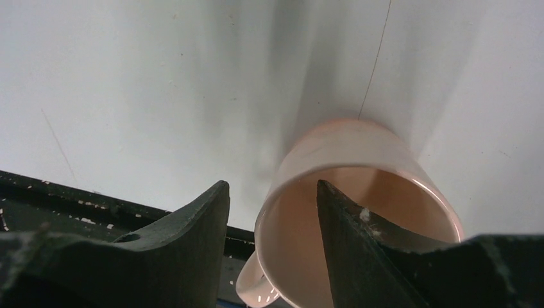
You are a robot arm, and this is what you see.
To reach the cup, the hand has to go right.
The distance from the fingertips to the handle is 60 millimetres.
